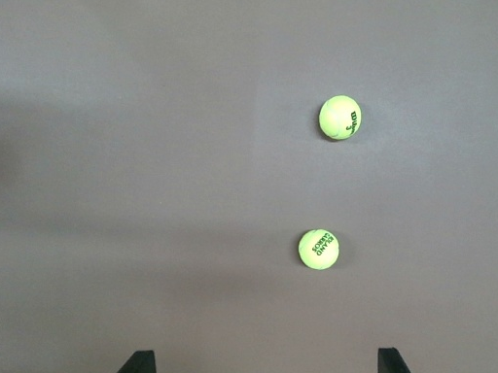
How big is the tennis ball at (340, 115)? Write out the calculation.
Actual span ≈ 6.8 cm
Opposite edges: (340, 95), (340, 139)
Span in pixels = 139 − 95 = 44 px
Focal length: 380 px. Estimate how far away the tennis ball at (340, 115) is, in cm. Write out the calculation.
Depth = focal length × actual span / span in pixels = 380 × 6.8 / 44 = 58.7 cm
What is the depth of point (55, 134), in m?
0.651
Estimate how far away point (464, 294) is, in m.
0.686
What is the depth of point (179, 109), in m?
0.643
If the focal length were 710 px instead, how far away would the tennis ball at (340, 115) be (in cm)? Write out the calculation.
Depth = focal length × actual span / span in pixels = 710 × 6.8 / 44 = 109.7 cm
